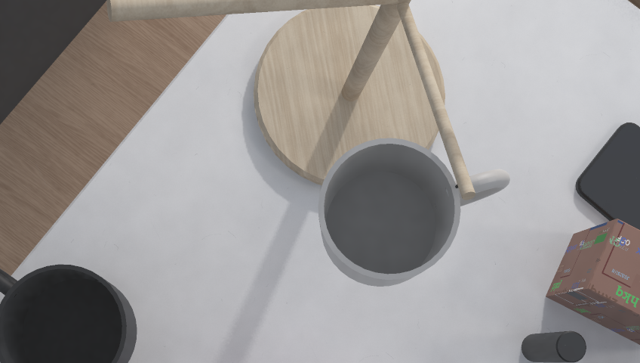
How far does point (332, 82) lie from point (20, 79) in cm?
84.5

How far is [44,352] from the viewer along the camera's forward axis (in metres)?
0.768

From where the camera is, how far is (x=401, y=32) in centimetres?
82.7

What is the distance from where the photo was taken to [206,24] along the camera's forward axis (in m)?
1.636

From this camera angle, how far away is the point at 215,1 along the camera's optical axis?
1.792 ft

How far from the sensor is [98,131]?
159.1 centimetres

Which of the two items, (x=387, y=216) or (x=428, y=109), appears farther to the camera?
(x=428, y=109)

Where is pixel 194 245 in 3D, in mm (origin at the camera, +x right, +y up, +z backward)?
(-97, -49, -796)

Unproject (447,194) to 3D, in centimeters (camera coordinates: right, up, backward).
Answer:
(6.8, -0.7, -55.2)

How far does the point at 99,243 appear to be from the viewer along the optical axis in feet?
2.590

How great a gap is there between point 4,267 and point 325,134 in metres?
0.892

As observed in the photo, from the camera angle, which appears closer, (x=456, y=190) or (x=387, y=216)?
(x=456, y=190)

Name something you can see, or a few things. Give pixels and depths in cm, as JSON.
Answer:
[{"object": "mug", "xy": [393, 210], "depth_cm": 63.6}, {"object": "cylinder", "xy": [554, 347], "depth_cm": 72.8}]

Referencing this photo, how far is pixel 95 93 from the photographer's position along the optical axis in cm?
160.0

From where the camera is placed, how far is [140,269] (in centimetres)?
78.9

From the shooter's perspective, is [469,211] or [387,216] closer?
[387,216]

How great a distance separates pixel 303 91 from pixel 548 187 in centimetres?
21.2

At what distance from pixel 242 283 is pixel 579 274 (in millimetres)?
253
